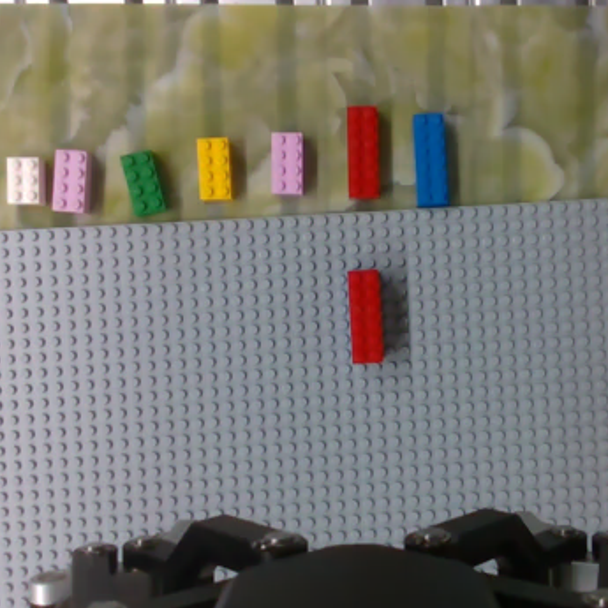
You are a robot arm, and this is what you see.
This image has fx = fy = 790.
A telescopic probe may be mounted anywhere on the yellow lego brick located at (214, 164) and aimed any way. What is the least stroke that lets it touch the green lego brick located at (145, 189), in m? around 0.018 m
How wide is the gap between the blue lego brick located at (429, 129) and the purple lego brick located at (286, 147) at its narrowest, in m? around 0.059 m
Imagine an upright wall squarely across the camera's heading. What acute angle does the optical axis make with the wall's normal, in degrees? around 87 degrees
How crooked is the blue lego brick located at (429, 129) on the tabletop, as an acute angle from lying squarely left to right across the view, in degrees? around 87 degrees
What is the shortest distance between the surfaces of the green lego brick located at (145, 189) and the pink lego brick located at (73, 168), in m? around 0.017 m
